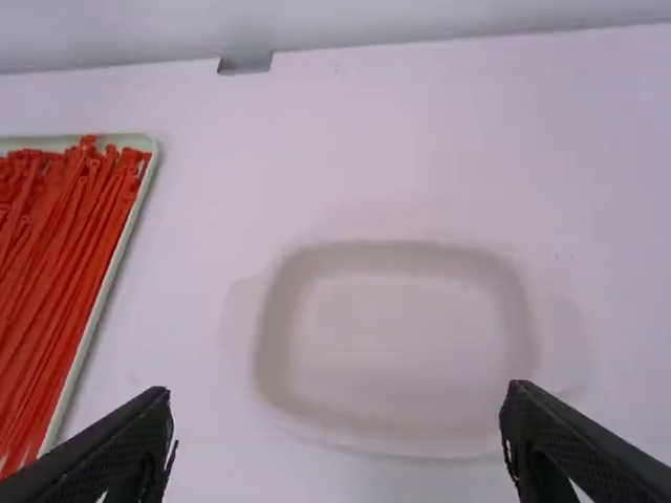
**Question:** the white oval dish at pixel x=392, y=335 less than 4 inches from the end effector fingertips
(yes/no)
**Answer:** no

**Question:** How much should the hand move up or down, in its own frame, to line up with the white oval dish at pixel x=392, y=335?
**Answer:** 4.4 inches down

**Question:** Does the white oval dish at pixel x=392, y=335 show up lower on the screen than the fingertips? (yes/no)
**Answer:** no

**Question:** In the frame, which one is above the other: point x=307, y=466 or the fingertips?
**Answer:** the fingertips

